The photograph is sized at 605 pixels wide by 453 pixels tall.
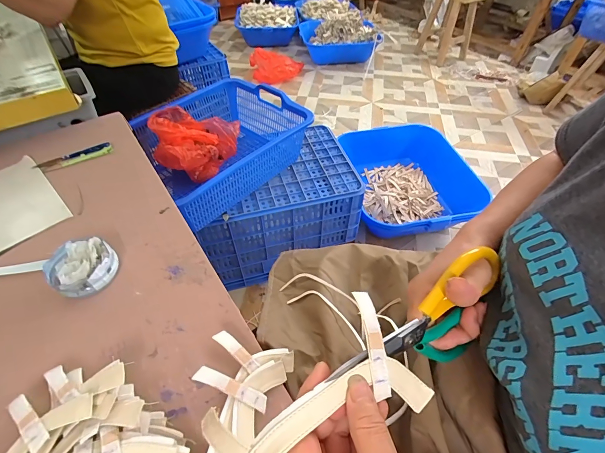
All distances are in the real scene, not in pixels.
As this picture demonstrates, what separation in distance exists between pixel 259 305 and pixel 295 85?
1.662 metres

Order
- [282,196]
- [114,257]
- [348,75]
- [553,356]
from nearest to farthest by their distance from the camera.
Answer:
1. [553,356]
2. [114,257]
3. [282,196]
4. [348,75]

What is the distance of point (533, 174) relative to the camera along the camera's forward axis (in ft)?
1.171

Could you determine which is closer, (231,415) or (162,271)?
(231,415)

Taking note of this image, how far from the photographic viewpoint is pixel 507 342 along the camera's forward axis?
0.792ft

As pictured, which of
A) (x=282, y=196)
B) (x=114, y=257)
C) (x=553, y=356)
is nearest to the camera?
(x=553, y=356)

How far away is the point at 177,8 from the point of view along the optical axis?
4.797 ft

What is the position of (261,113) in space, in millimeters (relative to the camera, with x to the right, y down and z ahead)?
(-143, -394, 1078)

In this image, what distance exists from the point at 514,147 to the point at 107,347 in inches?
79.55

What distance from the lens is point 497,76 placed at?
87.76 inches

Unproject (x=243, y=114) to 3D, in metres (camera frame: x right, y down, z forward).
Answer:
(-0.212, -0.403, 1.113)

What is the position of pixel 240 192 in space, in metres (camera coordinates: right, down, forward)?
(-0.178, -0.098, 0.887)

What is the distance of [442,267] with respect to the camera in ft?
0.933

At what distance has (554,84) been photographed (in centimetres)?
189.4

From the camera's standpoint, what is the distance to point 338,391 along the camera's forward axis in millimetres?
201

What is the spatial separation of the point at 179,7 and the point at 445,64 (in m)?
1.889

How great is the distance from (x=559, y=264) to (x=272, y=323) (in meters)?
0.321

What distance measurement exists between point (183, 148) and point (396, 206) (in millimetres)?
851

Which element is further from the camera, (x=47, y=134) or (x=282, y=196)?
(x=282, y=196)

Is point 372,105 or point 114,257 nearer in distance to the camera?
point 114,257

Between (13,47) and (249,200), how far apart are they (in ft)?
1.967

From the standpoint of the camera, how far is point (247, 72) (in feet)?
7.632

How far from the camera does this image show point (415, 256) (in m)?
0.512
